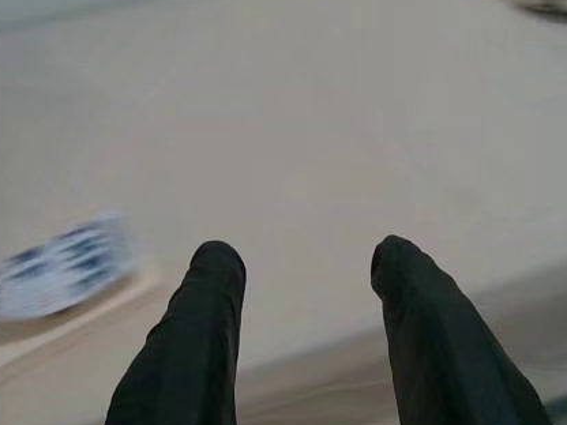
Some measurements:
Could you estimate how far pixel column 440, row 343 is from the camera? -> 7.5cm
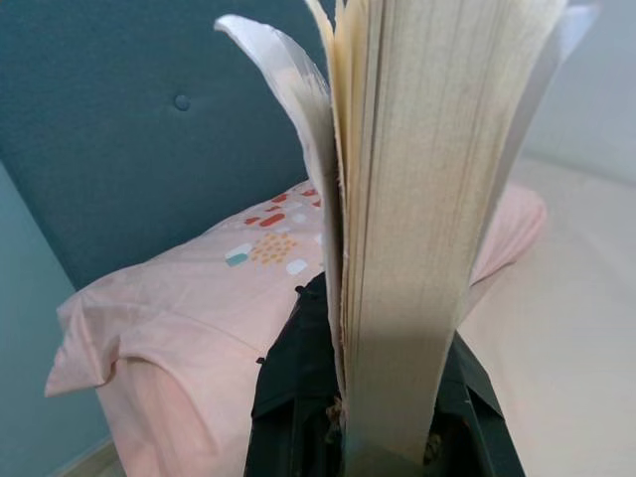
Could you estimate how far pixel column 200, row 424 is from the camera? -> 33.6cm
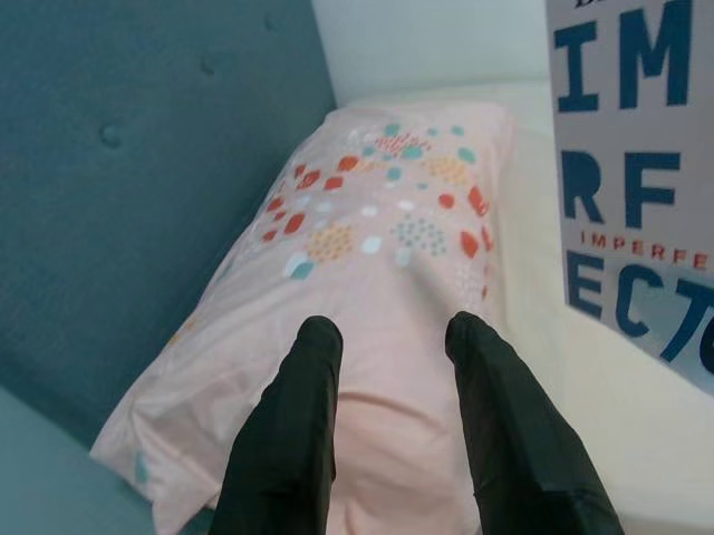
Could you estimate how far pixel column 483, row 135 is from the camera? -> 61.6cm
